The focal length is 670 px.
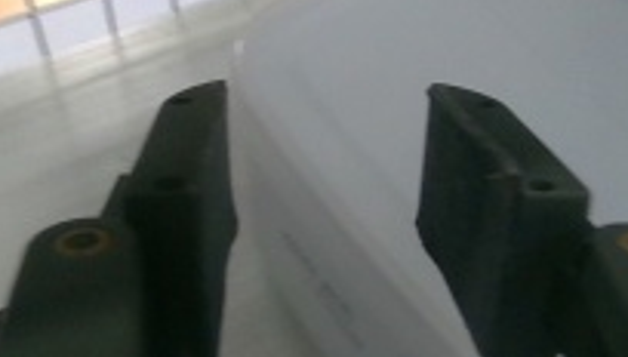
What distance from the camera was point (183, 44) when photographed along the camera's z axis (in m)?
0.235

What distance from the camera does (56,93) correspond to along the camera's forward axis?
8.53 inches

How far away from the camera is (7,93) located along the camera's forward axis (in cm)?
21.6

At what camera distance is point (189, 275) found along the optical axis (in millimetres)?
80

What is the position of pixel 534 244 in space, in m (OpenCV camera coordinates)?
(0.025, 0.008, 0.078)

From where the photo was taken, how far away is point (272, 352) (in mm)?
164

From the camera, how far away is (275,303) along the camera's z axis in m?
0.172

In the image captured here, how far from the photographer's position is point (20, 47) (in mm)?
233

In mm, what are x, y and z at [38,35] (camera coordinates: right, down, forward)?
(-94, -49, 222)

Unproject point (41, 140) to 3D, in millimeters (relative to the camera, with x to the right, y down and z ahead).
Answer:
(-85, -12, 203)

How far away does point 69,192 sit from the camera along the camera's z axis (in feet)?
0.627

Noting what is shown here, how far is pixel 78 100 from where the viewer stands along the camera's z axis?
215 mm
